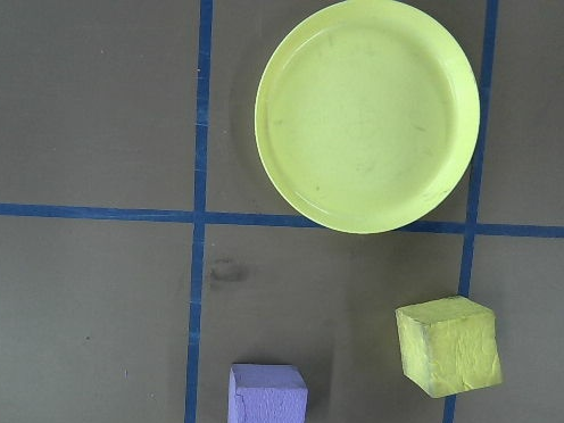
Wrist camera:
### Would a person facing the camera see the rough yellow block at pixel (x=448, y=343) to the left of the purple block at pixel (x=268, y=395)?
yes

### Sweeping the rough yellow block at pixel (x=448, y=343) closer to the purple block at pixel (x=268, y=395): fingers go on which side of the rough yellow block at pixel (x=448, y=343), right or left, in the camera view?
right

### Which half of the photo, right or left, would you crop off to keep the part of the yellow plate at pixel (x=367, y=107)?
left

